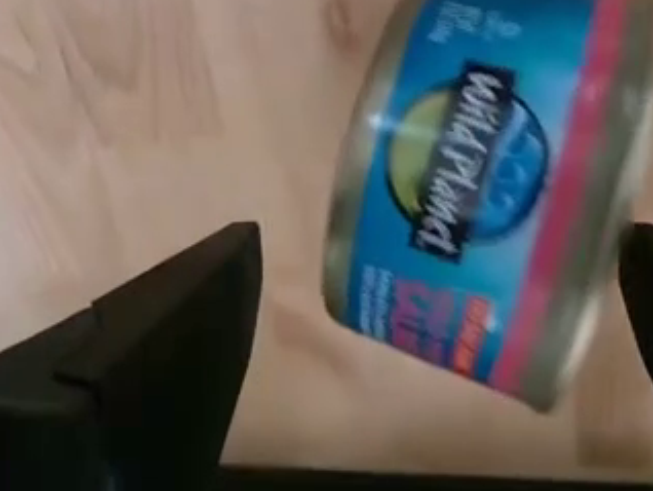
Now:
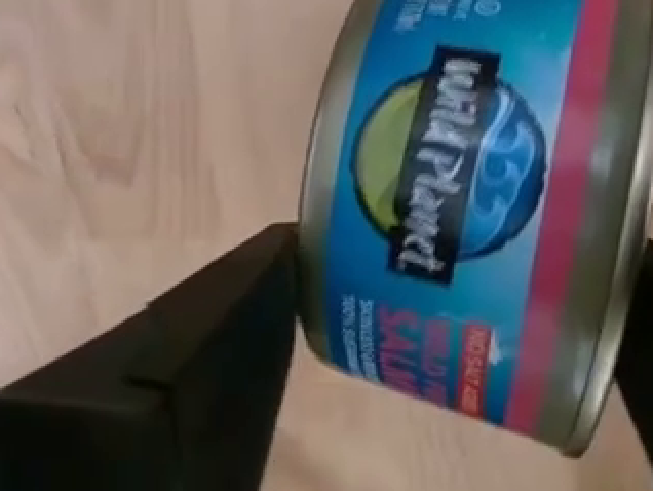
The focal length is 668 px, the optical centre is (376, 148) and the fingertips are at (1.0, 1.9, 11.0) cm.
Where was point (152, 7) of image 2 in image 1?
out of view
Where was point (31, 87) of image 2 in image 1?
[30, 0]
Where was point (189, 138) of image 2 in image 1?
[185, 40]
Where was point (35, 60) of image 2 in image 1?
out of view
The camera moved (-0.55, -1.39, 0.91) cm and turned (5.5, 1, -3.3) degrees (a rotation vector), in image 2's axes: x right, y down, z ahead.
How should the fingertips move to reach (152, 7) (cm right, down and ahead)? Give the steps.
Same point in image 1: out of view, so can't triangulate
Estimated depth ≈ 18.0 cm
Right of the camera = (x − centre x) × depth / focal length = (152 − 376) × 18.0 / 668 = -6.0 cm
Down from the camera = (y − centre y) × depth / focal length = (7 − 148) × 18.0 / 668 = -3.8 cm
From the fingertips = (right, down, depth) − fingertips = (-6.0, -3.8, 18.0) − (1.0, 1.9, 11.0) = (-7.0, -5.7, 7.0) cm
Between the fingers? no
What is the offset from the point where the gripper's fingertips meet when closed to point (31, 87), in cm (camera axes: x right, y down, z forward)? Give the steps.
Same point in image 1: (30, 0)
Lens distortion: small
Without the rotation = (30, 0) rotated by (-5.5, -1, 3.3) degrees = (29, 45)
Shift in y = 45 − 87 = -42 px
Pixels from centre = 45 − 148 = -103 px
Depth = (focal length × move down − pixels from centre × move ahead) / shift = (668 × (-1.39) − (-103) × 0.91) / (-42) = (-928.52 − (-93.73)) / (-42) = -834.79 / (-42) = 19.9 cm
Right of the camera = (x − centre x) × depth / focal length = (31 − 376) × 19.9 / 668 = -10.3 cm
Down from the camera = (y − centre y) × depth / focal length = (87 − 148) × 19.9 / 668 = -1.8 cm
From the fingertips = (right, down, depth) − fingertips = (-10.3, -1.8, 19.9) − (1.0, 1.9, 11.0) = (-11.3, -3.7, 8.9) cm
Between the fingers? no
